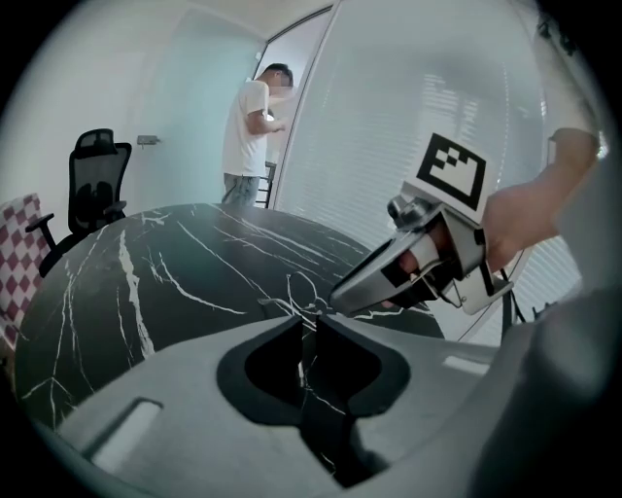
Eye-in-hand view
I need to know which of the person at column 247, row 121 and the spot at column 331, row 301 is farther from the camera. Reply in plain English.
Between the person at column 247, row 121 and the spot at column 331, row 301, the object deeper in the scene is the person at column 247, row 121.
How much more depth does the spot at column 284, row 180 have than the spot at column 376, row 329? Round it. Reply in plain English.
The depth of the spot at column 284, row 180 exceeds that of the spot at column 376, row 329 by 74 centimetres.
camera to the spot at column 420, row 167 distance pls
Round it. Reply in plain English.
The spot at column 420, row 167 appears at a camera distance of 9 centimetres.
Could you estimate how far the spot at column 266, row 308 is from the camera? Round it. Reply in plain English.
The range from the camera to the spot at column 266, row 308 is 18 centimetres.
Between the spot at column 197, row 235 and the spot at column 306, row 201, which is nearer the lens? Reply in plain English.
In the depth comparison of the spot at column 306, row 201 and the spot at column 197, row 235, the closer one is the spot at column 197, row 235.
Give an estimate of the distance between the person at column 247, row 121 and the spot at column 376, row 329. Round it. Reply in plain English.
Taking depth into account, the person at column 247, row 121 and the spot at column 376, row 329 are 106 centimetres apart.
How far is the spot at column 266, row 308 located from the spot at column 331, row 301? Round it. Reply in plain English.
Between the spot at column 266, row 308 and the spot at column 331, row 301, the distance is 9 centimetres.
